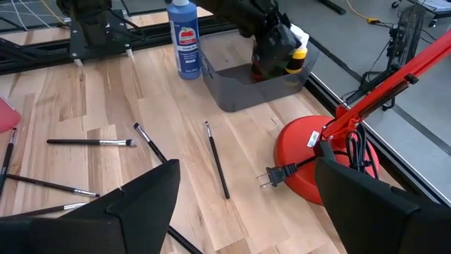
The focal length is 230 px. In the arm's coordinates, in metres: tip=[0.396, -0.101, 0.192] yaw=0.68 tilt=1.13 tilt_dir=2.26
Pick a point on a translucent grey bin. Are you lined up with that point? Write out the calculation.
Translucent grey bin: at (243, 92)
Spot straight below the gripper: below the image
Gap right in the image ≈ 0.008 m
Gap up in the image ≈ 0.247 m
Image right, in the arm's axes = (cos(yaw), sin(yaw)) = (cos(0.68), sin(0.68)) = (0.778, 0.629)
Image up, in the arm's axes = (-sin(yaw), cos(yaw)) = (-0.629, 0.778)
Move = gap right × image right + gap up × image up = 0.008 × (0.778, 0.629) + 0.247 × (-0.629, 0.778) = (-0.149, 0.197) m
New position = tip + move = (0.396, -0.101) + (-0.149, 0.197) = (0.247, 0.096) m
Distance to move = √((-0.149)² + 0.197²) = 0.247 m
Lined up (within 0.02 m)? 0.247 ≥ 0.02, so no
